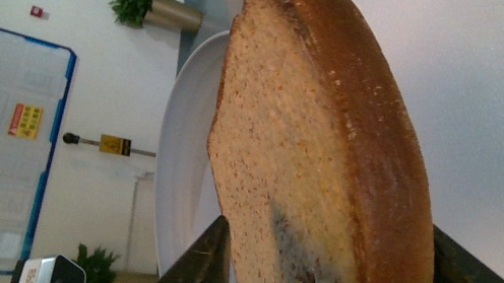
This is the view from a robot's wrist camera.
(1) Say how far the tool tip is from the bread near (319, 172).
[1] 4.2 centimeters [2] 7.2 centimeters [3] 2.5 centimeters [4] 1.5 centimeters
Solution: 3
